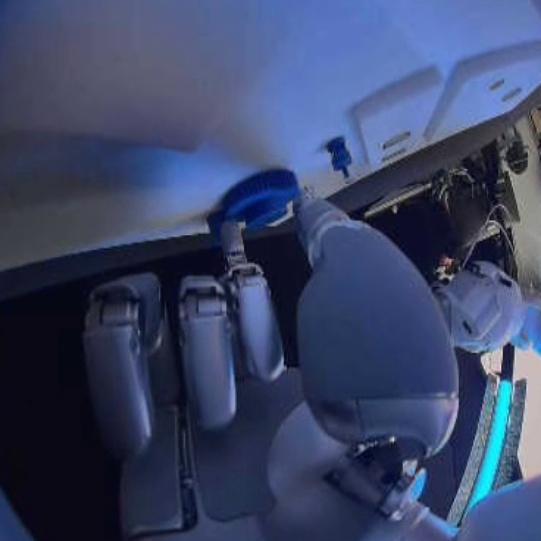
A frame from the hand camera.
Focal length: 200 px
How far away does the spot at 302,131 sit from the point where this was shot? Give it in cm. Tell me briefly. Approximately 9.7 cm.
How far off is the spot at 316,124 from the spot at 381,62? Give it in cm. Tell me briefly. They're about 4.4 cm apart.
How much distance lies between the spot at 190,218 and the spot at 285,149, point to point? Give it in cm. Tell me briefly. It's about 9.2 cm.
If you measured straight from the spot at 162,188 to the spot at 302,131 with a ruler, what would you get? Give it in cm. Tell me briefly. Straight line: 8.0 cm.
